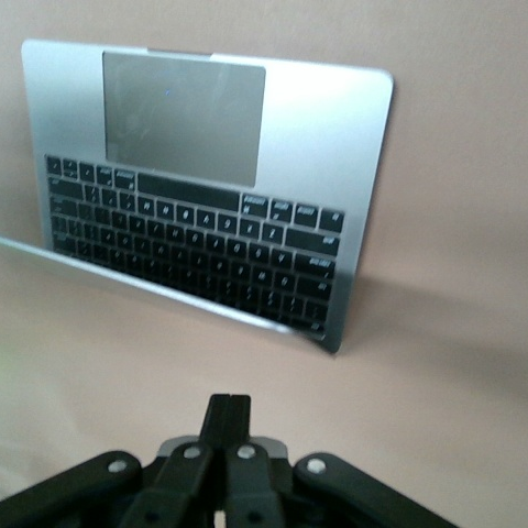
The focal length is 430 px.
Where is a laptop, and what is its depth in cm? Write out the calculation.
Location: (209, 178)
Endpoints: (165, 293), (210, 54)
Apparent size = sqrt((210 - 165)^2 + (293 - 54)^2) = 243 px
Actual size: about 19.7 cm
Distance from the camera = focal length * actual size / apparent size = 430 * 19.7 / 243 = 34.9 cm
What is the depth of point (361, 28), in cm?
26.3
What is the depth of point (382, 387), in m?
0.344
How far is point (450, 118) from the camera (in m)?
0.263
